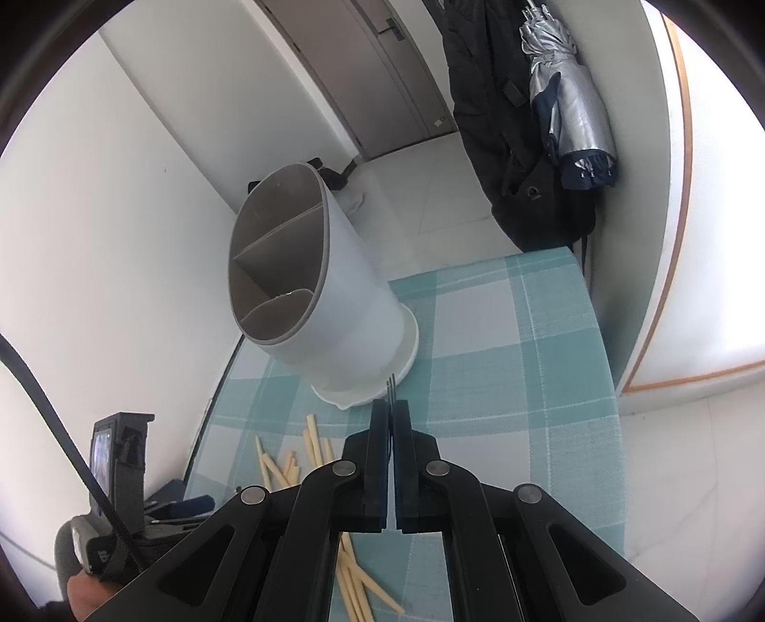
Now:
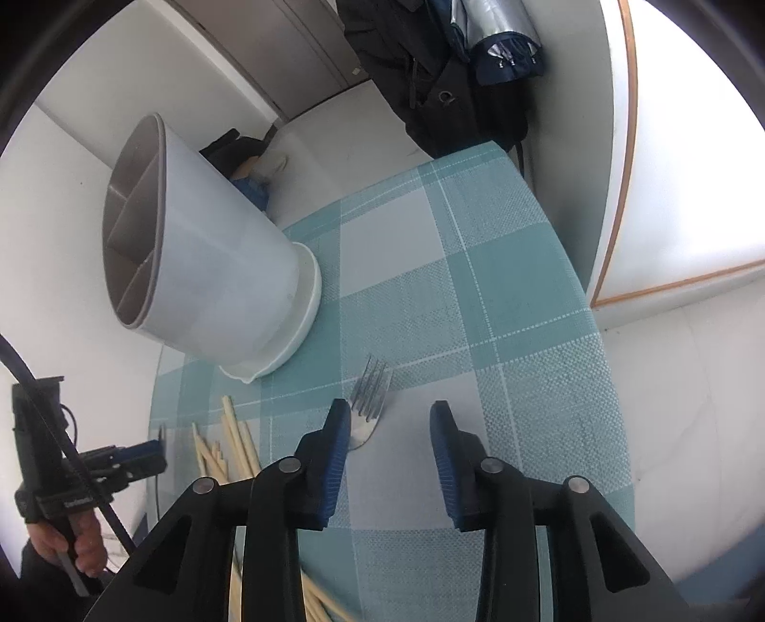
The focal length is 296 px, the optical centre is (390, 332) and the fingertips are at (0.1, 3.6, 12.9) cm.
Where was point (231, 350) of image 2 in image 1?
[342, 379]
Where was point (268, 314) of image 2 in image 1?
[377, 359]
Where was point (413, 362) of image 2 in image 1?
[485, 417]
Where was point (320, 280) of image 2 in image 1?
[418, 339]
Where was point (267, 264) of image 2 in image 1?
[387, 319]
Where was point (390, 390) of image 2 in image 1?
[466, 435]
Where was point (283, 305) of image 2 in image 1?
[389, 355]
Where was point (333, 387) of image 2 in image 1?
[419, 425]
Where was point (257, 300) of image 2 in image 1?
[371, 347]
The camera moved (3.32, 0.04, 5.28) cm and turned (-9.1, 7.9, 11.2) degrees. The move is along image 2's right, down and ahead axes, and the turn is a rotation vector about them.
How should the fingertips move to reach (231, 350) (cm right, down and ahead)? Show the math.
Same point in image 1: (342, 379)
Lens distortion: too large to triangulate
Depth ≈ 15.7 cm
Right of the camera ≈ -9.4 cm
Down from the camera ≈ 1.1 cm
From the fingertips = (right, down, depth) − fingertips = (-9.4, 1.1, 15.7) − (0.1, 3.6, 12.9) = (-9.5, -2.5, 2.8) cm
Between the fingers? no
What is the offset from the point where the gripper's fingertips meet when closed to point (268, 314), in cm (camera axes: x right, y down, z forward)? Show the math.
Same point in image 1: (377, 359)
Lens distortion: too large to triangulate
Depth ≈ 16.3 cm
Right of the camera ≈ -7.1 cm
Down from the camera ≈ -1.1 cm
From the fingertips = (right, down, depth) − fingertips = (-7.1, -1.1, 16.3) − (0.1, 3.6, 12.9) = (-7.2, -4.7, 3.4) cm
Between the fingers? no
